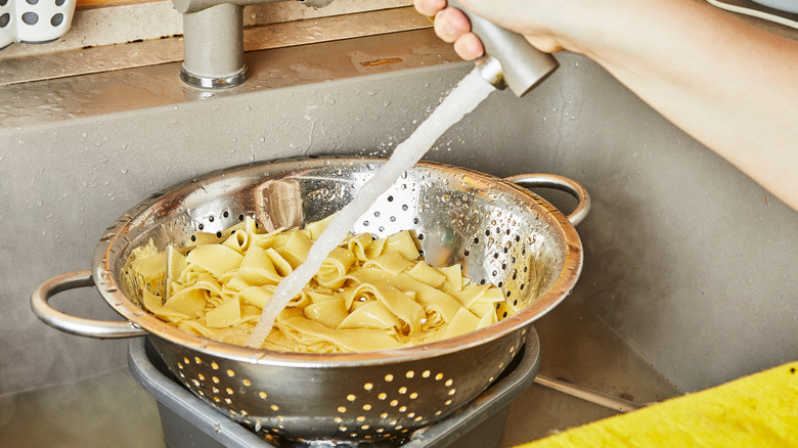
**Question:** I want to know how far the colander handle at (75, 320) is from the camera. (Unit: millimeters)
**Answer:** 616mm

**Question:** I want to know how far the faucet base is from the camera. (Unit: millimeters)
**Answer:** 777mm

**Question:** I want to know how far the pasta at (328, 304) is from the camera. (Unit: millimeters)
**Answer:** 726mm

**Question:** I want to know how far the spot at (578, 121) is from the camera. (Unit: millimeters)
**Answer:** 886mm

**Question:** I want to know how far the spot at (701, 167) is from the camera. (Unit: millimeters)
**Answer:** 777mm

